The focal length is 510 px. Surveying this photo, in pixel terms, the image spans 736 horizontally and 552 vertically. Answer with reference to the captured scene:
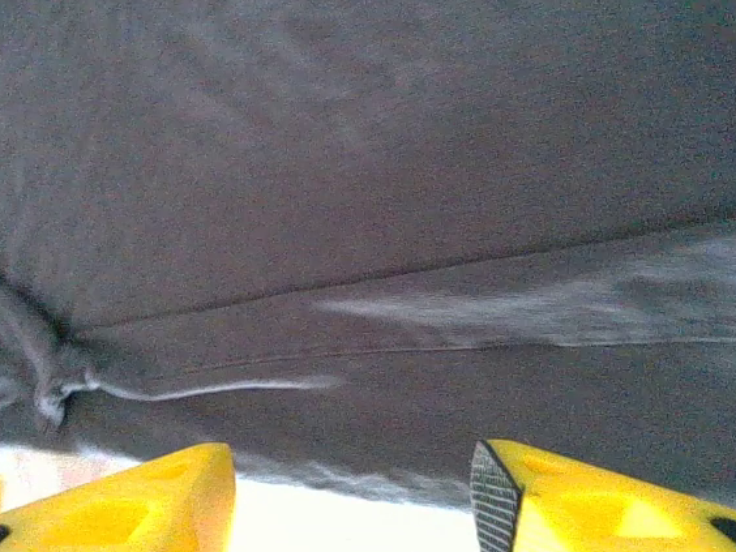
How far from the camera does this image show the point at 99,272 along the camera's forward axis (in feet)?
1.049

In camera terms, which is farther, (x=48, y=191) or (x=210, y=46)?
(x=48, y=191)

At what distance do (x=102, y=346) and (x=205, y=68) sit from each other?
0.672 ft

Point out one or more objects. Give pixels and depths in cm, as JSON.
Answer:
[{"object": "dark grey t-shirt", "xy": [364, 157], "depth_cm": 20.5}, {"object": "pale tabletop", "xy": [351, 550], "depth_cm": 27.5}]

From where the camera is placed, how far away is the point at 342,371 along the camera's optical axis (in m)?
0.241

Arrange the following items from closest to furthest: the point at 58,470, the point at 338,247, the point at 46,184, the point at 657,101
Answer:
1. the point at 657,101
2. the point at 338,247
3. the point at 46,184
4. the point at 58,470

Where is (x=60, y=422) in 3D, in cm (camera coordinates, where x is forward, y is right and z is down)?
(40.6, -25.2, 12.0)

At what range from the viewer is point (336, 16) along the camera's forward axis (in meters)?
0.194

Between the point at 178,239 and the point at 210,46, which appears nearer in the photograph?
the point at 210,46

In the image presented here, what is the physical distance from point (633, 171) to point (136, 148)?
0.237 m

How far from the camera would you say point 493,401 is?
208 mm

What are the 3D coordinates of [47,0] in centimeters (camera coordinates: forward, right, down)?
(27.4, -17.8, -15.3)

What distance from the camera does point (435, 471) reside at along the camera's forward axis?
0.232 meters

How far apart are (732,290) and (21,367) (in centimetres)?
47.9

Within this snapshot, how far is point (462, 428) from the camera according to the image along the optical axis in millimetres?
219

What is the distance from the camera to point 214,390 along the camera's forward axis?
0.914ft

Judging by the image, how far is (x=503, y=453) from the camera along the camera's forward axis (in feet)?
0.274
